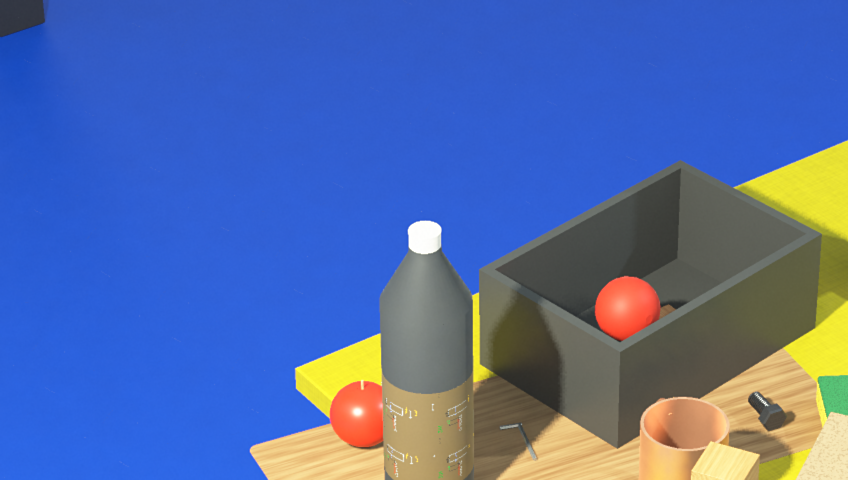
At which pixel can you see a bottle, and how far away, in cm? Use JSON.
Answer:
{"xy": [427, 365], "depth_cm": 278.2}

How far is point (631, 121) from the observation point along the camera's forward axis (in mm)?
4828

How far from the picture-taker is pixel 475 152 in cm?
475.6

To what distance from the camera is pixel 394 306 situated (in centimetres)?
276.8

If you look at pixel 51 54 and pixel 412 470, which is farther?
pixel 51 54

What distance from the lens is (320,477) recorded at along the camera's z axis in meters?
2.947

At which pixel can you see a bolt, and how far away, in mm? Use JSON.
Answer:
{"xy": [767, 411], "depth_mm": 2986}

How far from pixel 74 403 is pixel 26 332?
0.642 ft

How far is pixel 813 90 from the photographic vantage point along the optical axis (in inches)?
192.93

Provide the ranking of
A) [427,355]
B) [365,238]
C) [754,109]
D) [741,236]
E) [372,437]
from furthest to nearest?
[754,109]
[365,238]
[741,236]
[372,437]
[427,355]

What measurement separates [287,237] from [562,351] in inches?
63.78

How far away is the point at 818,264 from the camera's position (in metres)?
3.099

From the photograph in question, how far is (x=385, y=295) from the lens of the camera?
9.130 ft

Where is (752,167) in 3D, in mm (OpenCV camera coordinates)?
(520, -115, 4707)

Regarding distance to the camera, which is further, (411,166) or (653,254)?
(411,166)

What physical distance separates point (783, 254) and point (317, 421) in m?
1.260

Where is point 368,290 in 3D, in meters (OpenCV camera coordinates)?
(-0.083, 0.075, 4.438)

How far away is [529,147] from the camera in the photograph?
4766 mm

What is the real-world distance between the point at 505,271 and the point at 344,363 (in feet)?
0.660
